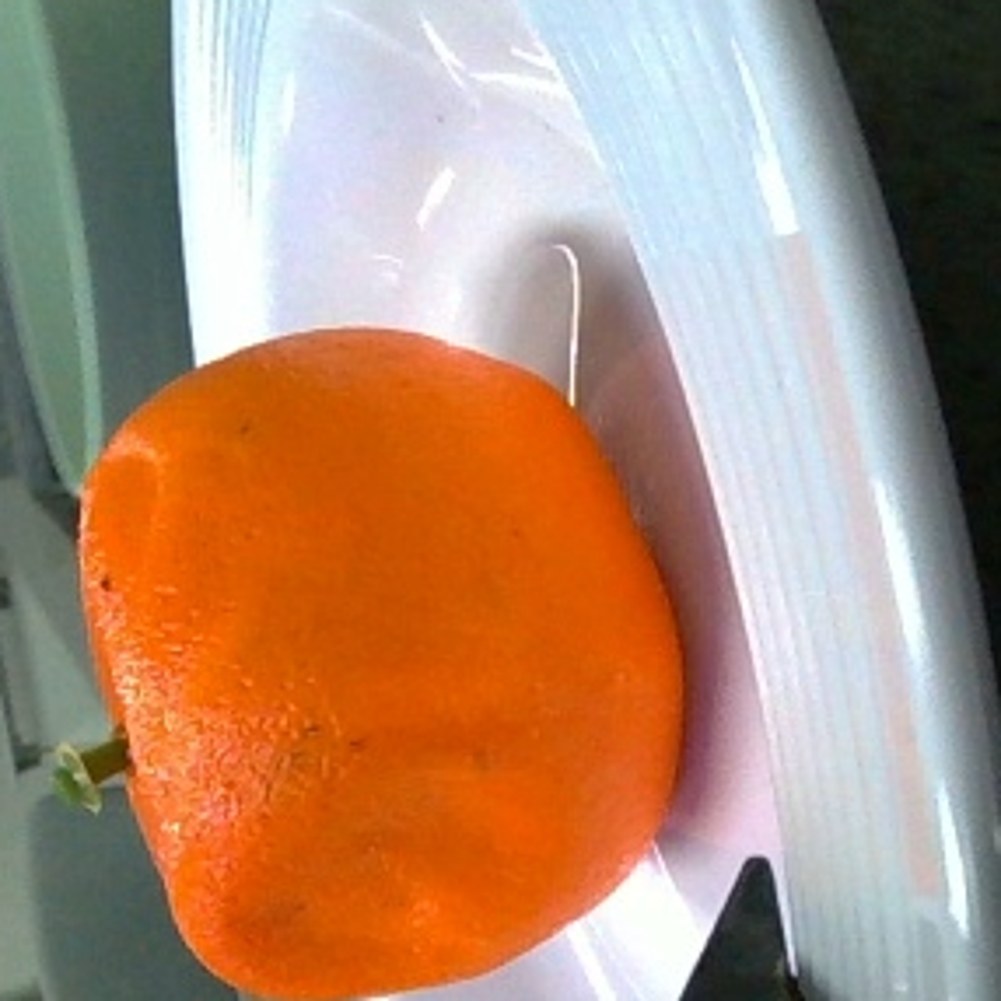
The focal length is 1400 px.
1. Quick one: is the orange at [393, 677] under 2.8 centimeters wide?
no
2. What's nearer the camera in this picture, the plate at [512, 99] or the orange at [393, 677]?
the orange
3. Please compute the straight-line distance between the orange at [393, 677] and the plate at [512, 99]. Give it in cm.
7.0 centimeters
